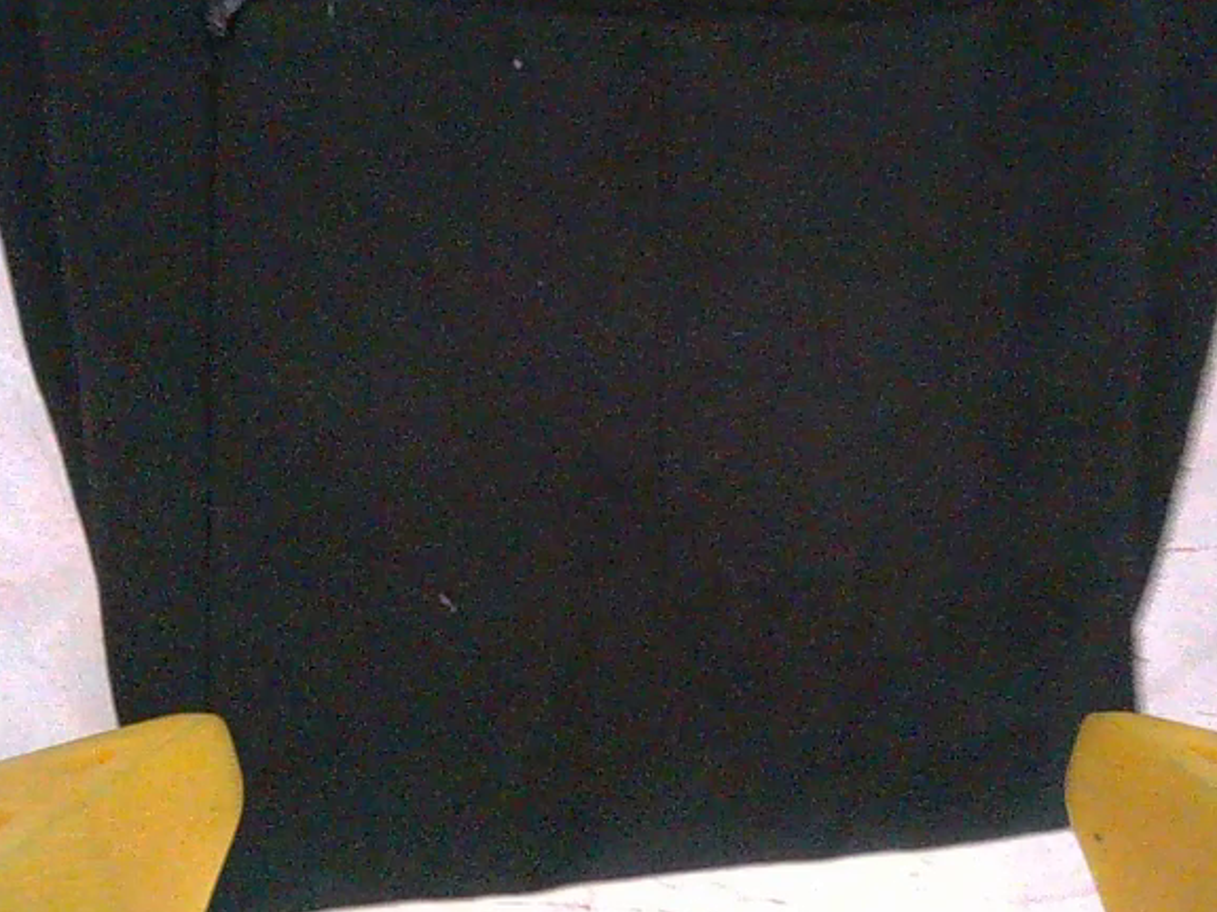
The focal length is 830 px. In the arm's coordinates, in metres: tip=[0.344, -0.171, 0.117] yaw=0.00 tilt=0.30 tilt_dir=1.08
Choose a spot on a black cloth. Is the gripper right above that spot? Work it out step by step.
Black cloth: pixel (619, 379)
Going straight down, the gripper lands at: (587, 526)
Error right in the picture ≈ 0.007 m
Error up in the picture ≈ 0.032 m
Picture right, in the arm's axes = (cos(yaw), sin(yaw)) = (cos(0.00), sin(0.00)) = (1.000, 0.000)
Picture up, in the arm's axes = (-sin(yaw), cos(yaw)) = (0.000, 1.000)
Move = error right · picture right + error up · picture up = 0.007 · (1.000, 0.000) + 0.032 · (0.000, 1.000) = (0.007, 0.032) m
New position = tip + move = (0.344, -0.171) + (0.007, 0.032) = (0.351, -0.139) m
Length of the move = √(0.007² + 0.032²) = 0.033 m
Lined up (within 0.02 m)? 0.033 ≥ 0.02, so no
